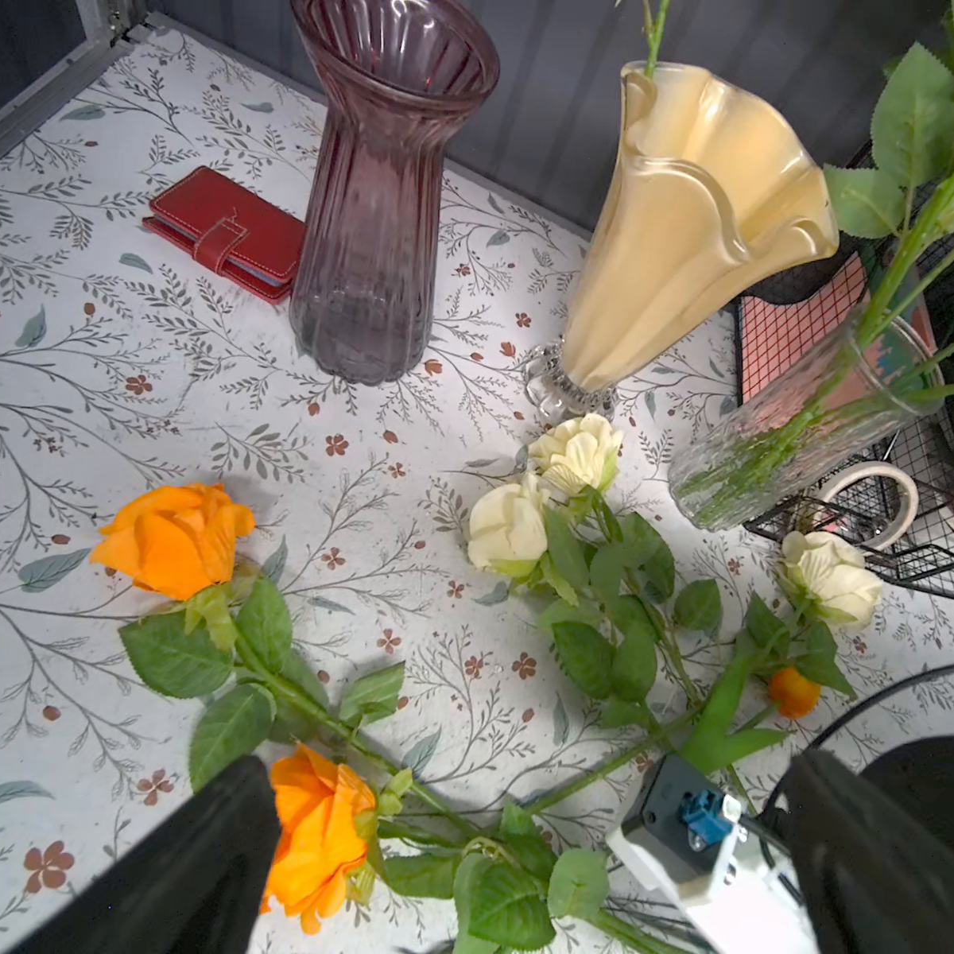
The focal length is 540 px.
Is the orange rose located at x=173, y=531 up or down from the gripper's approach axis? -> down
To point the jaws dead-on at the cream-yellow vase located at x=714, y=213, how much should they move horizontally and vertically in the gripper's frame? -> right by 9.5 centimeters / up by 7.7 centimeters
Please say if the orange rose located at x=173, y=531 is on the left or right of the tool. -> left
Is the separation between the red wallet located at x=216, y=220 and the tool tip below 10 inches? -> no
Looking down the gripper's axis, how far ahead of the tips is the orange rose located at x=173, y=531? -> 17.2 centimeters
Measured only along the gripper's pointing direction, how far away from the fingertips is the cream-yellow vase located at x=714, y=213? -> 23.4 centimeters
